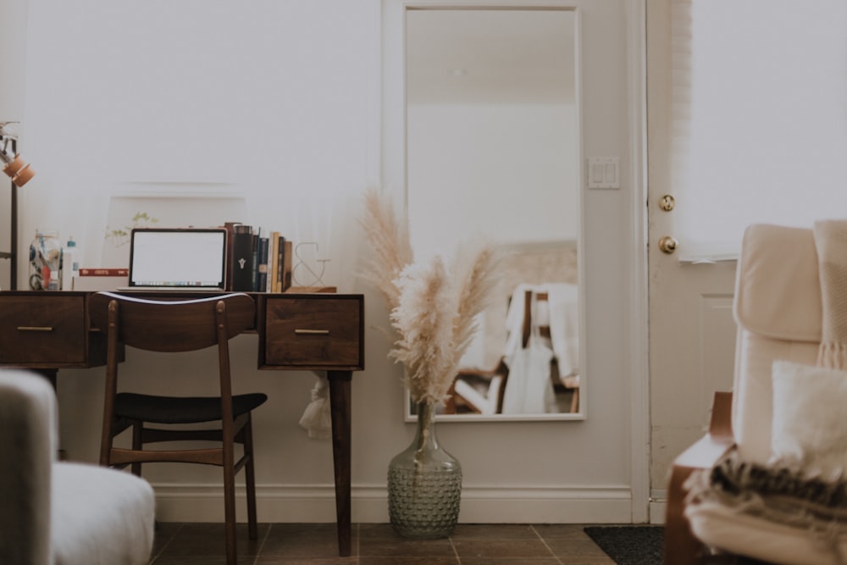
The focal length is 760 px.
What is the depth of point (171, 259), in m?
2.494
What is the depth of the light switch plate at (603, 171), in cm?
269.5
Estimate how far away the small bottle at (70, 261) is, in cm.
250.4
